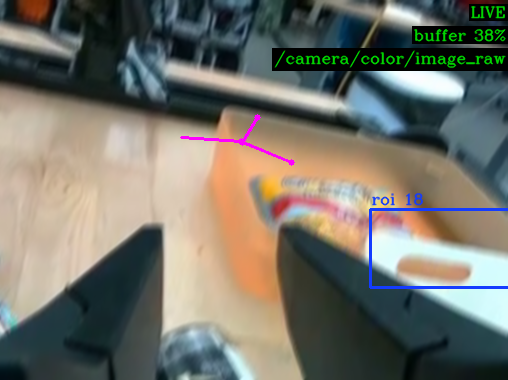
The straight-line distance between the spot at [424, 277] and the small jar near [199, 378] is 20.9 centimetres.
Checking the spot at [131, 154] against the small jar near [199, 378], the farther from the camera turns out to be the spot at [131, 154].
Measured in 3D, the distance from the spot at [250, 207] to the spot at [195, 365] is 14.7 centimetres.
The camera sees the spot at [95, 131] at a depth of 51.1 centimetres.
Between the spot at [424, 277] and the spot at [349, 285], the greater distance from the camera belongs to the spot at [424, 277].
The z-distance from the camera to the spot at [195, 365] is 25.3 centimetres.
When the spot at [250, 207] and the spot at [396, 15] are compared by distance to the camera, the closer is the spot at [250, 207].
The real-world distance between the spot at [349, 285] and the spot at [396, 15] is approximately 232.0 centimetres.
